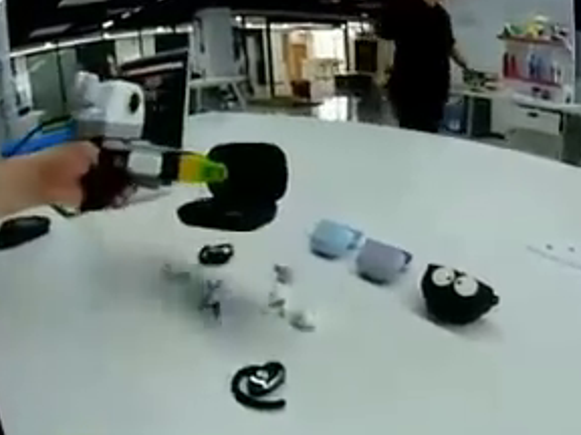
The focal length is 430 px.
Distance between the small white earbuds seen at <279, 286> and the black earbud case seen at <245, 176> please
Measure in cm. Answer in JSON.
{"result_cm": 11.6}
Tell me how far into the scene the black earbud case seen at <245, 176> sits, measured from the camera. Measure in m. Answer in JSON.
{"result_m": 0.395}
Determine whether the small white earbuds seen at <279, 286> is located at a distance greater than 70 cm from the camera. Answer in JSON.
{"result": false}
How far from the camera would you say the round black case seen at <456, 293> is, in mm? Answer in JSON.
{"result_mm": 347}
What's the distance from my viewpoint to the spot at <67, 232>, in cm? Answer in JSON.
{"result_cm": 60.1}
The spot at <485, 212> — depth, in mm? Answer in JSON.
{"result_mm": 605}
